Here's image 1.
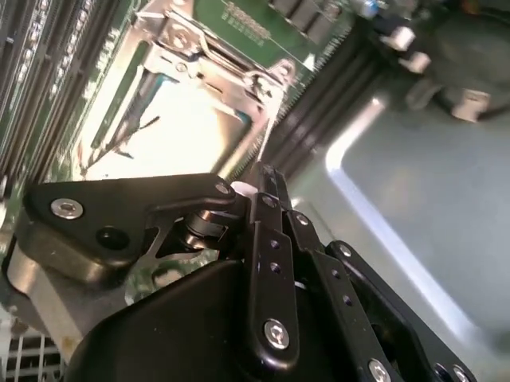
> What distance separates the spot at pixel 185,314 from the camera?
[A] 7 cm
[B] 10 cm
[A]
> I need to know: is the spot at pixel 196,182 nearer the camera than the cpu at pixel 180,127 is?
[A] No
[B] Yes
[B]
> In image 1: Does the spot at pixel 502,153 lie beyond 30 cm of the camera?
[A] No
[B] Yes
[A]
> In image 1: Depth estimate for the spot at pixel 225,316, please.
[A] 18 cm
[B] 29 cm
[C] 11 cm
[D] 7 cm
[D]
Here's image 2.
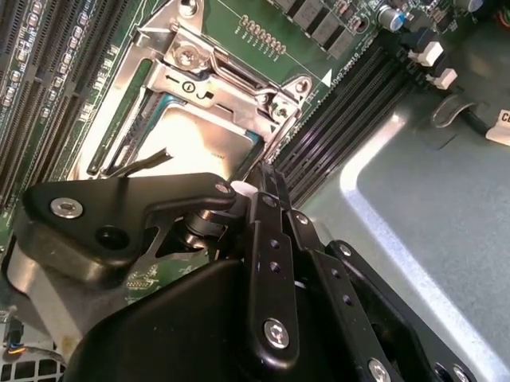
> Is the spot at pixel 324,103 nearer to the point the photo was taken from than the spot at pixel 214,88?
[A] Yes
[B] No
[B]
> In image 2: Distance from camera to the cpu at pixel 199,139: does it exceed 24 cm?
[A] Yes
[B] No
[B]
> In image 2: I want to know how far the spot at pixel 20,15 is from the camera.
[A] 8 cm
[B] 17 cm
[A]
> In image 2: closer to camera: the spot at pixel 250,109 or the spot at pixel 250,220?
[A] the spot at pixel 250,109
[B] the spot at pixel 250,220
[B]
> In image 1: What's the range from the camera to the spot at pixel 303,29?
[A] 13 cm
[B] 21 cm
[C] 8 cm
[A]
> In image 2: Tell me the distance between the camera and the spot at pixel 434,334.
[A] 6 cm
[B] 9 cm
[B]
